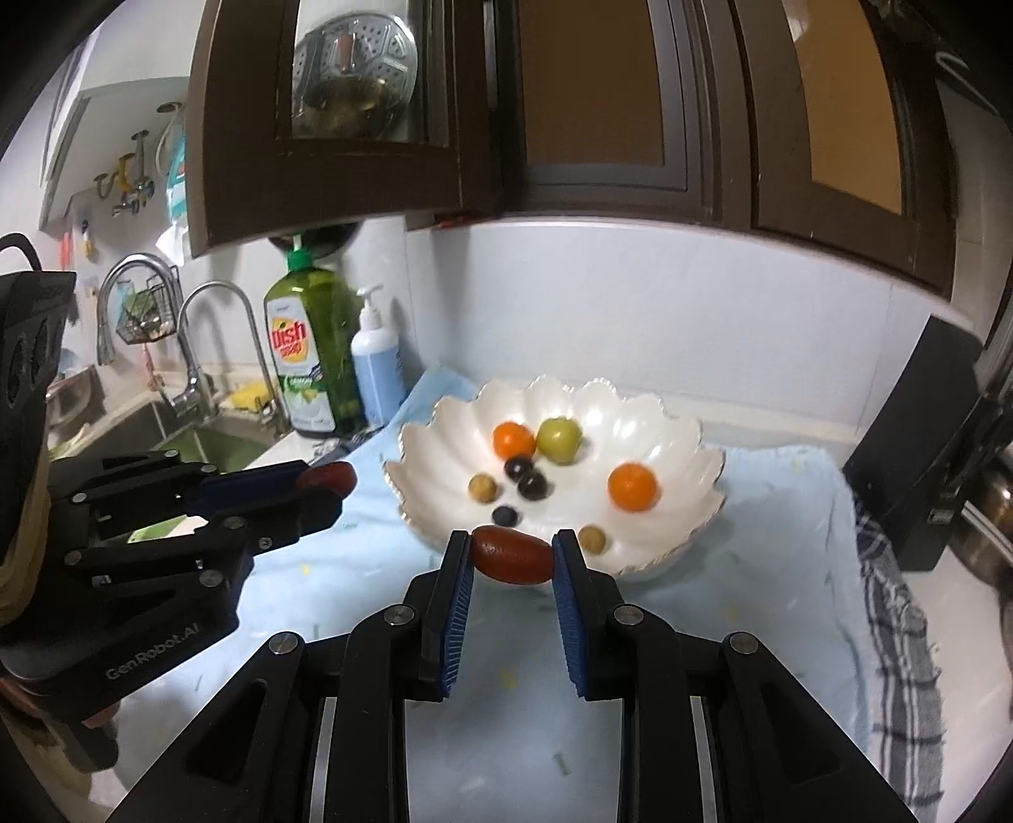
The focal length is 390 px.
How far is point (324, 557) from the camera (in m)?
0.298
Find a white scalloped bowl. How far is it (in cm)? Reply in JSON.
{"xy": [444, 452], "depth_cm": 38.2}
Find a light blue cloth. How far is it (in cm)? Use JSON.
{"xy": [511, 747], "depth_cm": 16.8}
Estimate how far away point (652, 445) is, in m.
0.373
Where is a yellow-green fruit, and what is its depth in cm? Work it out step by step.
Position in the image: (561, 435)
Endpoints: (551, 461), (565, 417)
Size in pixels = √((565 - 551)² + (461 - 417)²) = 46 px
Physical size ≈ 4.5 cm
Depth = focal length · physical size / size in pixels = 390 · 4.5 / 46 = 38.2 cm
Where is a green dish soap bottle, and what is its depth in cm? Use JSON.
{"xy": [311, 309], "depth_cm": 39.1}
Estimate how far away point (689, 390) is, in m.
0.412
